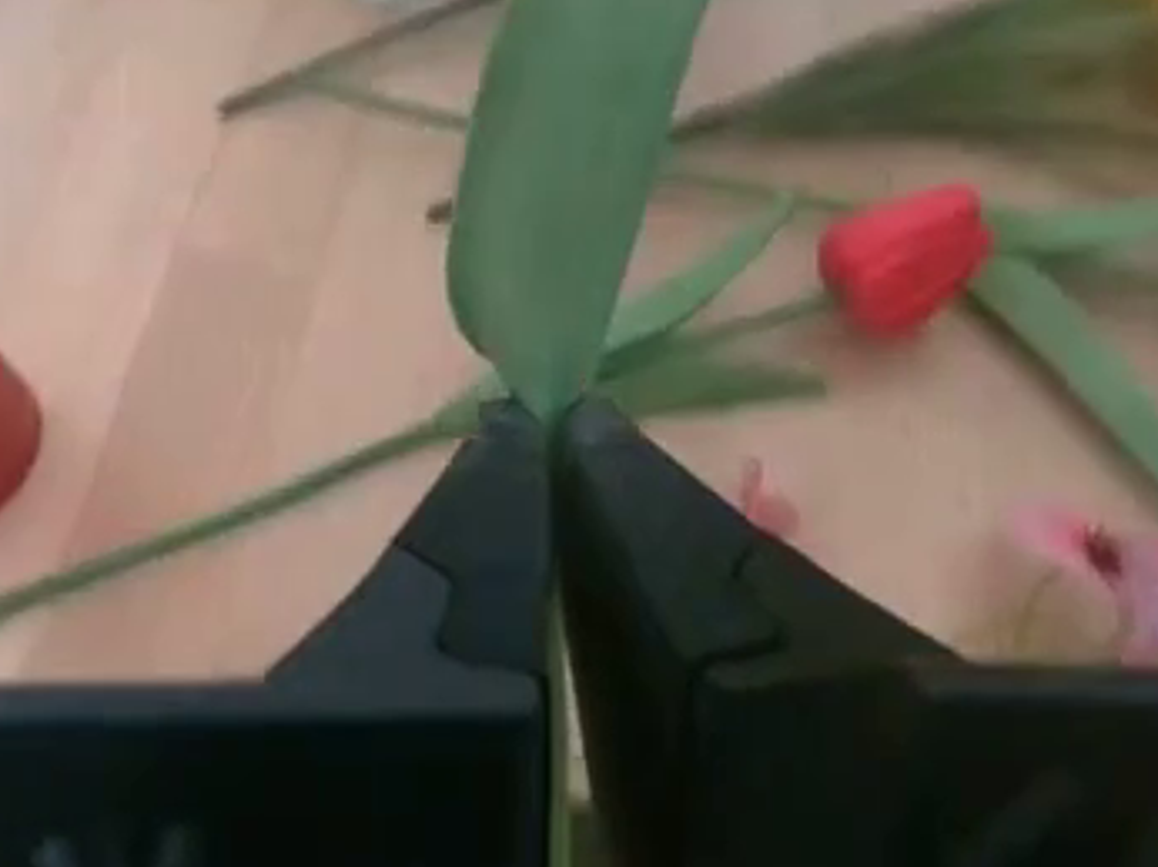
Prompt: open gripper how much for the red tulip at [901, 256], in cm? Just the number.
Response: 4.3

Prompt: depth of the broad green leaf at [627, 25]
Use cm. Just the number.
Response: 10.7

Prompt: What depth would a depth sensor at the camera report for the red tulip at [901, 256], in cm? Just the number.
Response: 27.5

